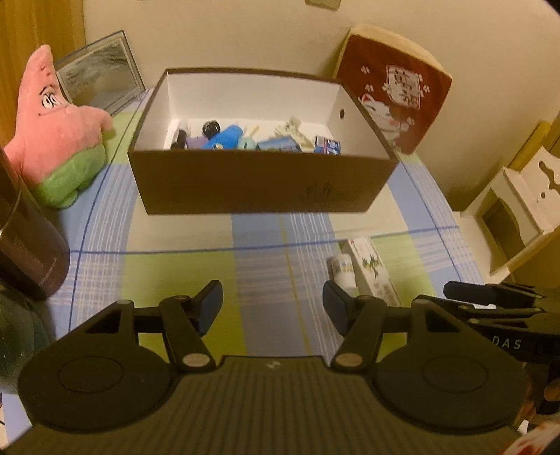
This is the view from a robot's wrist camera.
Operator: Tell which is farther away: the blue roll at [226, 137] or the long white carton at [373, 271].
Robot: blue roll
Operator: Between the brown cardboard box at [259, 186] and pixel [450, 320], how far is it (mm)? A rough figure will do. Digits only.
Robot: 278
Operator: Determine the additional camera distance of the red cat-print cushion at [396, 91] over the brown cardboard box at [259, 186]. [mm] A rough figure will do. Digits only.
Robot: 116
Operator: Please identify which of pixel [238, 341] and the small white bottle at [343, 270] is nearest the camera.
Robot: pixel [238, 341]
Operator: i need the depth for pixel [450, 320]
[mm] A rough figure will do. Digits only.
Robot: 71
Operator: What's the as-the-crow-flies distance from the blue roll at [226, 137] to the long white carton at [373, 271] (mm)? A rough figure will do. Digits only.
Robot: 310
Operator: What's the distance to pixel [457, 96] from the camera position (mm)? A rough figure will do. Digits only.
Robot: 686
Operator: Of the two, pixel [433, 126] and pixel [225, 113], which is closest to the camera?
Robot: pixel [225, 113]
